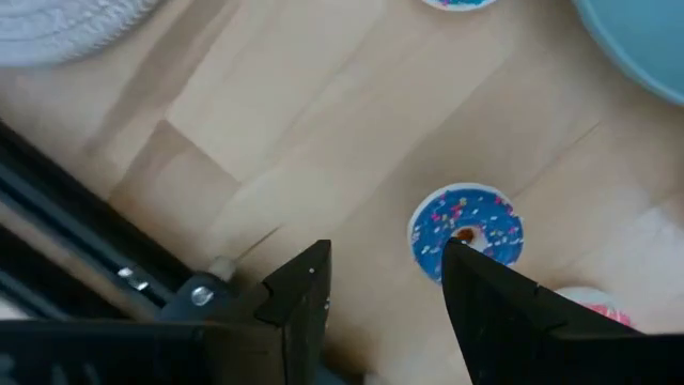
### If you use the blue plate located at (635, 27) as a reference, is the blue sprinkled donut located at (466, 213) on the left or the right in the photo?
left

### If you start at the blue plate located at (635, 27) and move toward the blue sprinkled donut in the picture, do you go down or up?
down

